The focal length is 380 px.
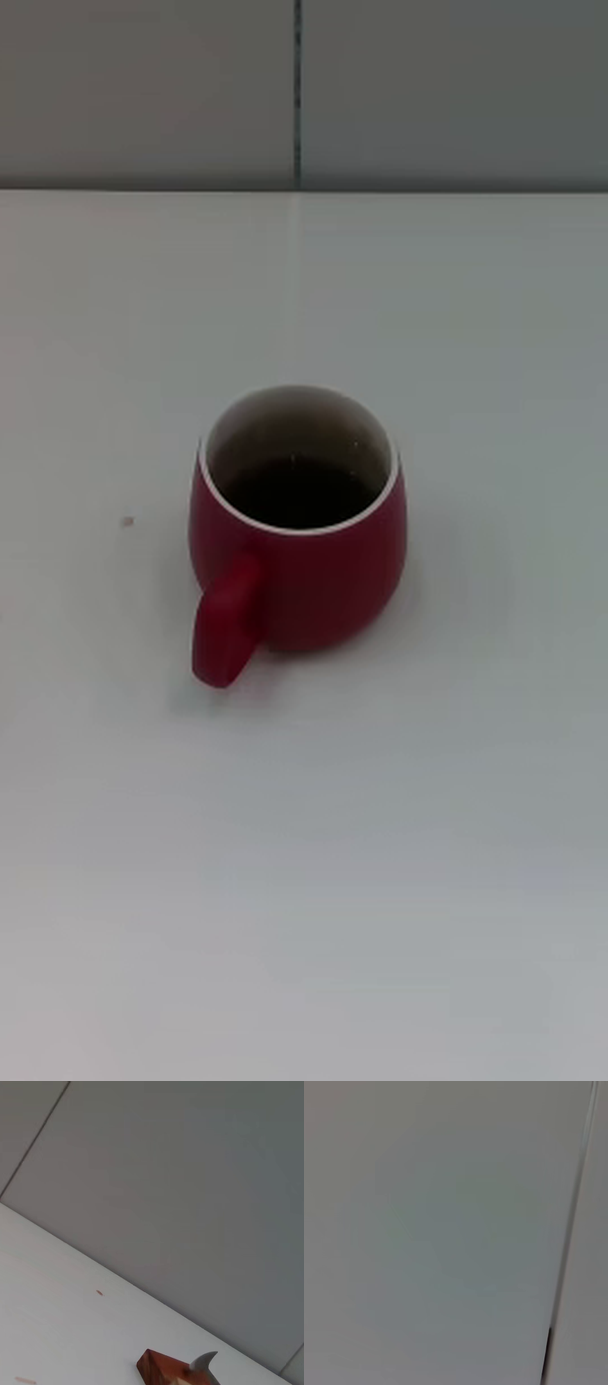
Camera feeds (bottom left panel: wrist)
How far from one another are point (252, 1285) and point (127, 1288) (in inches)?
5.89

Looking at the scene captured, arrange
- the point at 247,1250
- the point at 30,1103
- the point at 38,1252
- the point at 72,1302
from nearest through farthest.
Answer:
the point at 72,1302 < the point at 38,1252 < the point at 30,1103 < the point at 247,1250

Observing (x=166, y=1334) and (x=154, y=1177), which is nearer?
(x=166, y=1334)

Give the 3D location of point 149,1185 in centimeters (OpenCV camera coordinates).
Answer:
(-0.3, -5.2, 42.2)

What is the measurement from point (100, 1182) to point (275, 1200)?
0.195 meters

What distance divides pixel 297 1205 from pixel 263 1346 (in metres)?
0.176

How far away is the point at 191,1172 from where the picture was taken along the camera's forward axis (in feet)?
1.384

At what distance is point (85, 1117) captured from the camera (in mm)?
400

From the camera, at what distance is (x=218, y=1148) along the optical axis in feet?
1.371

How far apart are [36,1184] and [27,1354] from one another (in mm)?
244

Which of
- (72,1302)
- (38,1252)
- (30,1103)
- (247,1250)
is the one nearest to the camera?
(72,1302)

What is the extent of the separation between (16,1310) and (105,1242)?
0.202 metres

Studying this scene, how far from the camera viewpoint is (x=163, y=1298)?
0.454m

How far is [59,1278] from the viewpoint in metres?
0.326

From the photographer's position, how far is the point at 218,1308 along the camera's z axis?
1.518 ft

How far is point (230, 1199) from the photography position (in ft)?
1.418

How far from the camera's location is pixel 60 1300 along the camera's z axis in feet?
0.944

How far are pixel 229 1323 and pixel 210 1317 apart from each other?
0.024 metres

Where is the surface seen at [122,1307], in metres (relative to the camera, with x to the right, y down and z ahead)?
(-0.028, 0.069, 0.358)

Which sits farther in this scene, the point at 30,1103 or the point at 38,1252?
the point at 30,1103

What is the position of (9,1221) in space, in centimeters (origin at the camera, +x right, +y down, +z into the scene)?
(-14.1, -1.2, 37.9)

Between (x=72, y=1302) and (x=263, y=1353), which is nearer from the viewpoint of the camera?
(x=72, y=1302)

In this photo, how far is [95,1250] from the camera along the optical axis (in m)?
0.434
